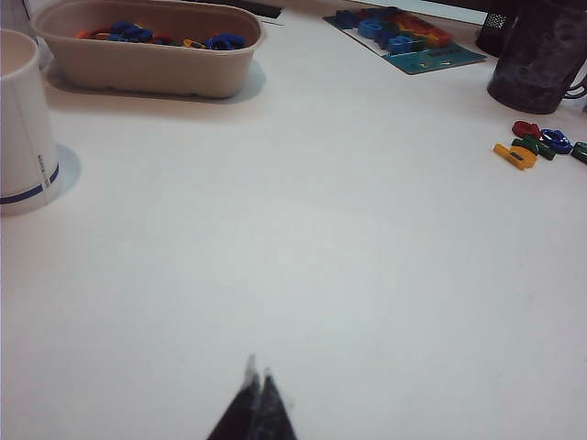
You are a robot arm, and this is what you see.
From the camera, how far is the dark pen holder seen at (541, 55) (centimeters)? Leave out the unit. 38.6
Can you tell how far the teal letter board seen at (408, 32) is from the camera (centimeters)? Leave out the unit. 51.6
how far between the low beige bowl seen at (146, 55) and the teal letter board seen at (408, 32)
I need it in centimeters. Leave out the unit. 33.3
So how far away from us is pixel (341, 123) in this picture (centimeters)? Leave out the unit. 36.3
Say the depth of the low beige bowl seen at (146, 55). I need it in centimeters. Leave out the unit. 32.6
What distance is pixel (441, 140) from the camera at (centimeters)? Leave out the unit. 36.1
